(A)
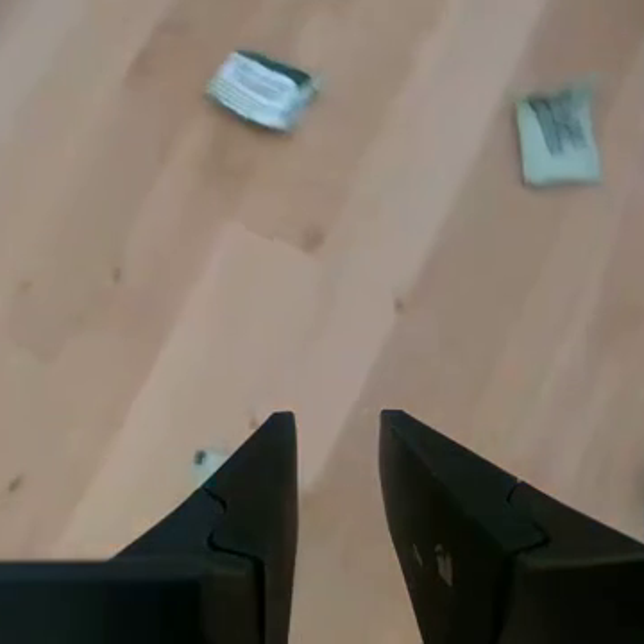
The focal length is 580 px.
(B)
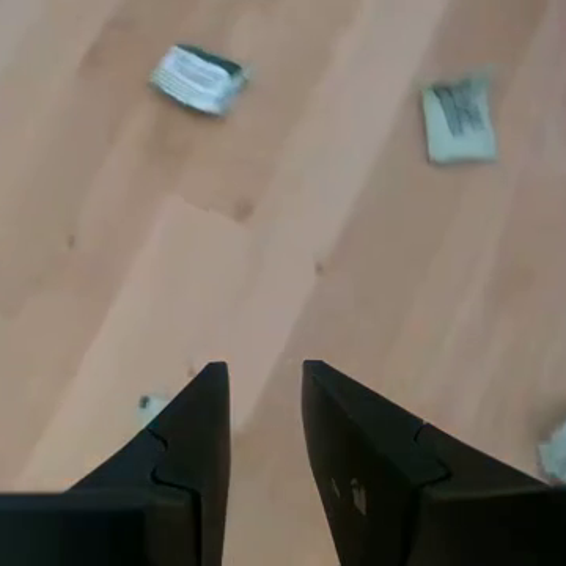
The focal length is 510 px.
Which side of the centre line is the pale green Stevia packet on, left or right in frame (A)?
right

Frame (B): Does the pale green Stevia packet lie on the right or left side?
right

